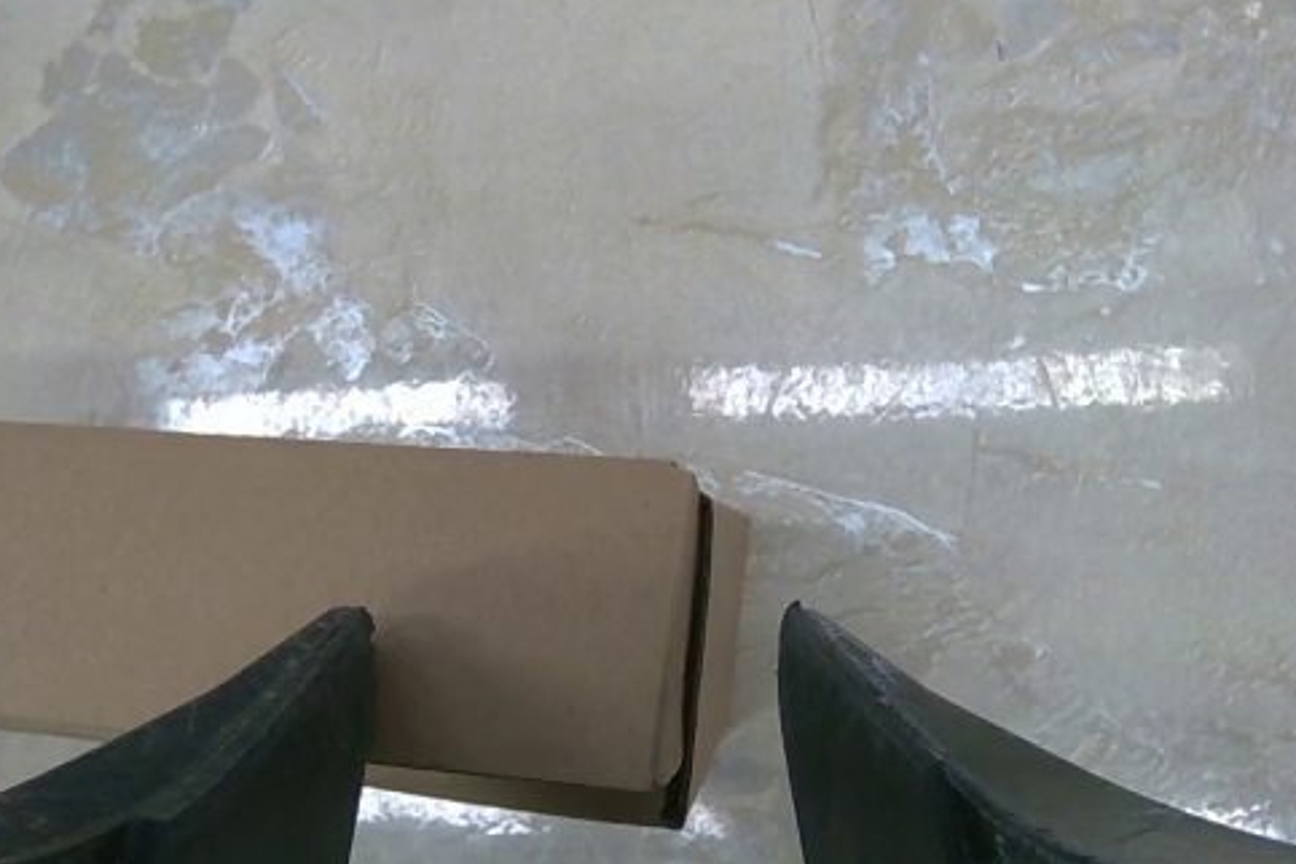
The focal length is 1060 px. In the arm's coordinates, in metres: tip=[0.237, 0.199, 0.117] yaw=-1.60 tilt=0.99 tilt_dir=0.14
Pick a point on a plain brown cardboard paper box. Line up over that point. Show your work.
Plain brown cardboard paper box: at (41, 578)
Where the gripper would land: (578, 634)
Error right in the image ≈ -0.090 m
Error up in the image ≈ 0.007 m
Image right, in the arm's axes = (cos(yaw), sin(yaw)) = (cos(-1.60), sin(-1.60)) = (-0.029, -1.000)
Image up, in the arm's axes = (-sin(yaw), cos(yaw)) = (1.000, -0.029)
Move = error right · image right + error up · image up = -0.090 · (-0.029, -1.000) + 0.007 · (1.000, -0.029) = (0.010, 0.090) m
Target = tip + move = (0.237, 0.199) + (0.010, 0.090) = (0.247, 0.289) m
Distance to move = √(0.010² + 0.090²) = 0.091 m
Lined up already (within 0.02 m)? 0.091 ≥ 0.02, so no
